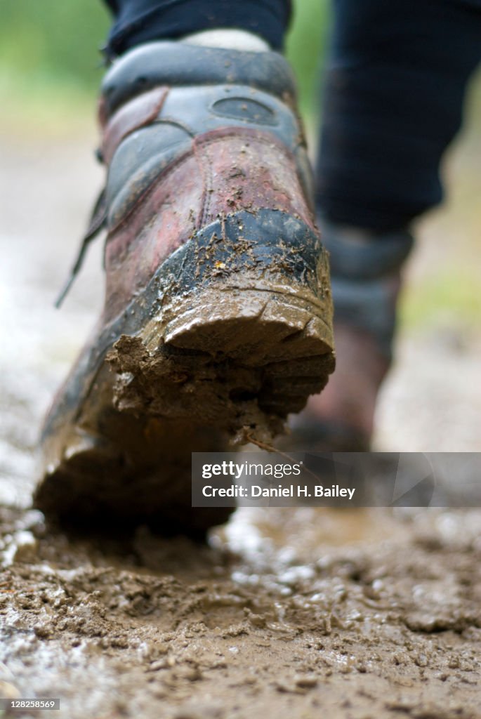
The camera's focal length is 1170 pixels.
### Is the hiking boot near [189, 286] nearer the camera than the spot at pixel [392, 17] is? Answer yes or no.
Yes

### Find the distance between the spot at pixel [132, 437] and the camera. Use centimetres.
Approx. 55.0 centimetres

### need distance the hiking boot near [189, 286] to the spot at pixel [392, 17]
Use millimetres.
Approx. 281 millimetres

